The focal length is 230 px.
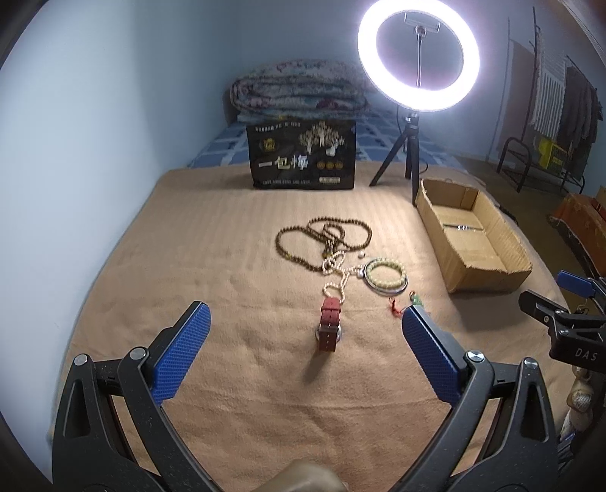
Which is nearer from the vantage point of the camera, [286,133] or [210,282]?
[210,282]

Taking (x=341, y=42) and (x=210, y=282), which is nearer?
(x=210, y=282)

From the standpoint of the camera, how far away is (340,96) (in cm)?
101.0

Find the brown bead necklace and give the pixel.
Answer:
(324, 238)

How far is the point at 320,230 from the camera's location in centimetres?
41.5

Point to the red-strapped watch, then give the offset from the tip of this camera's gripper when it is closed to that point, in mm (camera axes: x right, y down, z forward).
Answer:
[330, 328], offset (27, 57, 95)

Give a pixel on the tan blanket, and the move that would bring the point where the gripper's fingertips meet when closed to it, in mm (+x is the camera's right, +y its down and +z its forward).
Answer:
(234,397), offset (-77, 142, 78)

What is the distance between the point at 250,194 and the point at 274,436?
1.517ft

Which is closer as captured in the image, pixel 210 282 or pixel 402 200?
pixel 210 282

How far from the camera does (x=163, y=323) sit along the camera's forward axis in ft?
0.89

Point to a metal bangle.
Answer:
(386, 275)

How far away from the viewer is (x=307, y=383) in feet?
0.73

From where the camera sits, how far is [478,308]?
0.895 feet

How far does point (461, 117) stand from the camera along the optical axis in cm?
144.6

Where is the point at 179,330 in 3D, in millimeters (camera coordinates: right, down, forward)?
(-50, 37, 79)

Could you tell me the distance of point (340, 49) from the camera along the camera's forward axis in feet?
3.69

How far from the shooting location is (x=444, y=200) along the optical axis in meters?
0.46

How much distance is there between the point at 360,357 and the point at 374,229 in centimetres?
24.1

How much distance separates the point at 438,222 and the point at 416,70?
0.31m

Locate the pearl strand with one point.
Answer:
(346, 277)

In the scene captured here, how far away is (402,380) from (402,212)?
34.2cm

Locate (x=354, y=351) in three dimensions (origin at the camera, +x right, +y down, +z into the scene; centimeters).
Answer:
(6.1, 13.3, 25.1)

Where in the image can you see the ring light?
(419, 57)
